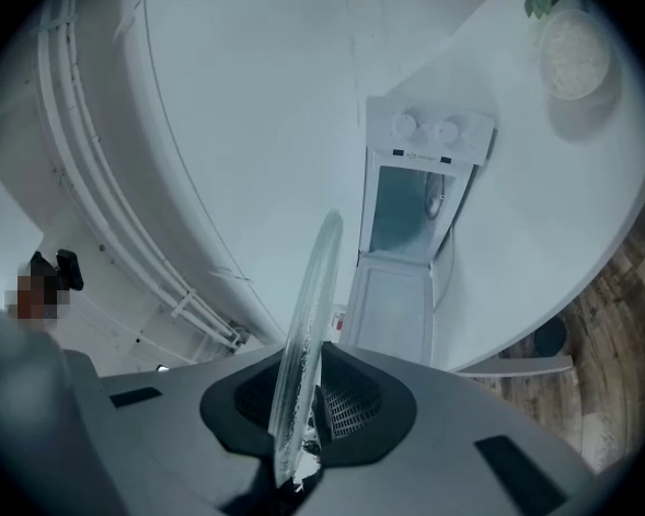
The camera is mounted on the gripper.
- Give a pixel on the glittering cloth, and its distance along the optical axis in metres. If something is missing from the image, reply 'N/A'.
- N/A
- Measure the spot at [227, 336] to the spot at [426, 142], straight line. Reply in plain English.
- Around 3.15 meters.
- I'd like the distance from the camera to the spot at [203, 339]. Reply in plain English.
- 2.65 meters, roughly.
